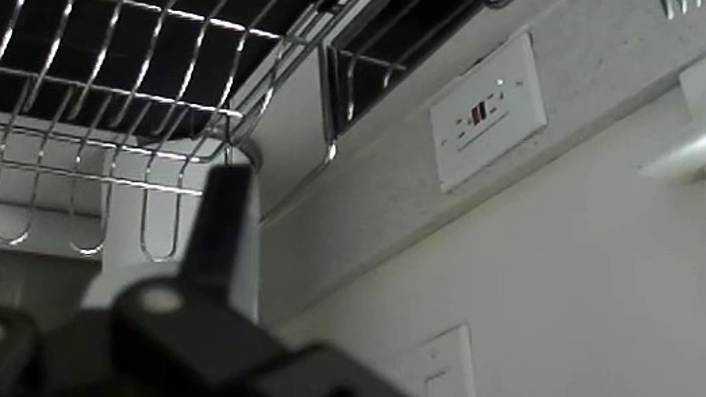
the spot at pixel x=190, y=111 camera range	65.0 centimetres
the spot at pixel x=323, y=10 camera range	55.7 centimetres
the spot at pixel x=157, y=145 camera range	69.8 centimetres
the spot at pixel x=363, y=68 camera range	57.1 centimetres
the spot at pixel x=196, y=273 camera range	12.5 centimetres
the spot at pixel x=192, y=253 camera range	13.0 centimetres
